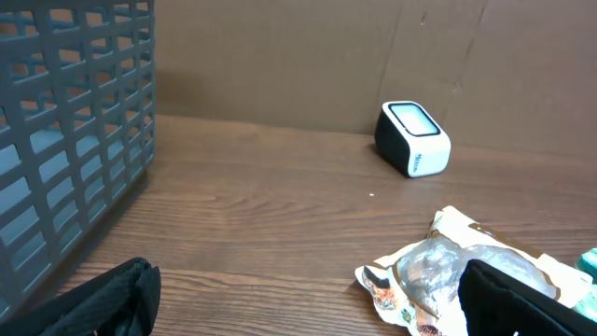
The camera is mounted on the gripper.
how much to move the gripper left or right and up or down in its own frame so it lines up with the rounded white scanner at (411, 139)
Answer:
Right 6.9in, down 3.7in.
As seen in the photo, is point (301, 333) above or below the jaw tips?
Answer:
Below.
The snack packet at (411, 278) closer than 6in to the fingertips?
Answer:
No.
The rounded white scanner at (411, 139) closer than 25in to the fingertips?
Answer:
Yes.
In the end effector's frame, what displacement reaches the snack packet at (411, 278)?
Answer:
Right 4.2in, down 5.7in, forward 5.5in.
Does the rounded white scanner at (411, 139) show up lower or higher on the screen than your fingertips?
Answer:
Higher.
